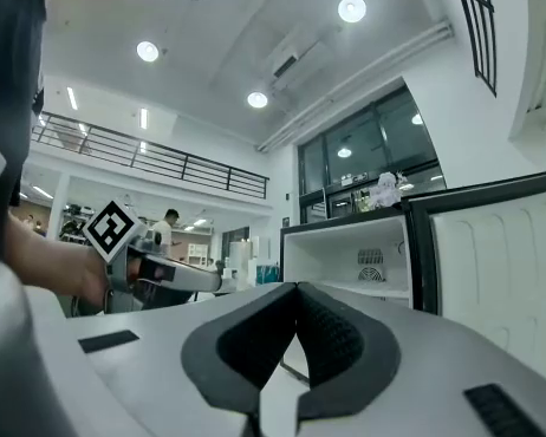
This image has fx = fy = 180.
The camera is separated from point (313,269) by 63 cm.
The z-distance from the camera to point (335,187) is 395 cm.
The camera sees point (349,199) at a depth of 368 cm.
In this image, the depth of point (288,169) is roughly 491 cm.
The photo places point (189,72) at a depth of 343 cm.
Measured from the camera, point (294,113) is 444 cm away.
From the lens, point (186,123) is about 440 cm away.
